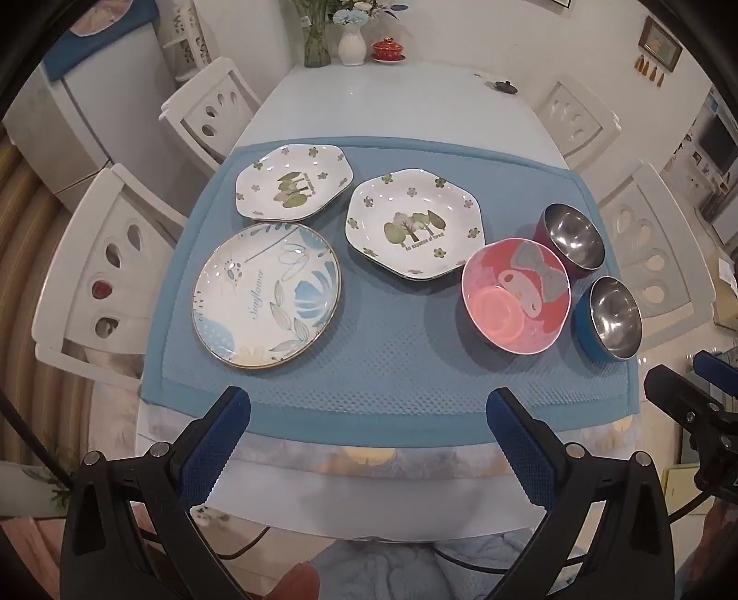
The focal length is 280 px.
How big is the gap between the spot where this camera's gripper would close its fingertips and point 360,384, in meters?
0.183

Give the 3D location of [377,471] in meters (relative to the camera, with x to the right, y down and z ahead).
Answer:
(0.013, 0.178, 0.274)

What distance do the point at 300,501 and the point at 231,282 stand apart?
29.1 cm

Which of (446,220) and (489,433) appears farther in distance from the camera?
(446,220)

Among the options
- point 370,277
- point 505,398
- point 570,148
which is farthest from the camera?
point 570,148

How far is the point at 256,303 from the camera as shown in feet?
1.113

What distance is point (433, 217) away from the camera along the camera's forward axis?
1.269 feet

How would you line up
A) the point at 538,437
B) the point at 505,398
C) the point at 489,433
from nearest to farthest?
the point at 538,437, the point at 505,398, the point at 489,433

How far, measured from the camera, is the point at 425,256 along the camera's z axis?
362 mm

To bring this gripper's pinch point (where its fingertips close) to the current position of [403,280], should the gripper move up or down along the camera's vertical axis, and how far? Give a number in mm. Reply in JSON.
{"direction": "up", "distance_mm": 70}

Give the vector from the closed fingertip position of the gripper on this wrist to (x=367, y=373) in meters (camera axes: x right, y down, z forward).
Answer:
(0.002, 0.038, 0.181)

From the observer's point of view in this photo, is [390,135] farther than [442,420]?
Yes

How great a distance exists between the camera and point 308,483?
271 millimetres

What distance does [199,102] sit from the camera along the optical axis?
44.8cm

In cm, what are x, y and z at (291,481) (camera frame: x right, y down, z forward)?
(-8.5, 19.7, 27.2)

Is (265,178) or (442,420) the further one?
(265,178)

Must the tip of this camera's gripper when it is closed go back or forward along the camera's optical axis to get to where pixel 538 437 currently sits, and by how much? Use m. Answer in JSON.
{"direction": "back", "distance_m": 0.060}

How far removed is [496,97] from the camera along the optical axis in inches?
23.63

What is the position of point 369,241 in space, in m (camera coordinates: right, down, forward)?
(0.005, -0.087, 0.363)

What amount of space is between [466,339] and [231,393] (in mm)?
283

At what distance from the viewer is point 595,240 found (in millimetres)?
316

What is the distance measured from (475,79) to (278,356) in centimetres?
99.3

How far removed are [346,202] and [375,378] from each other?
25.6 cm

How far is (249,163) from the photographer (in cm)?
44.3

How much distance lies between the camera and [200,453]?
6.8 cm

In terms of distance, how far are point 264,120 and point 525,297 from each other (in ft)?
2.184

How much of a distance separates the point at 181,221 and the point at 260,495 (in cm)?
52.1
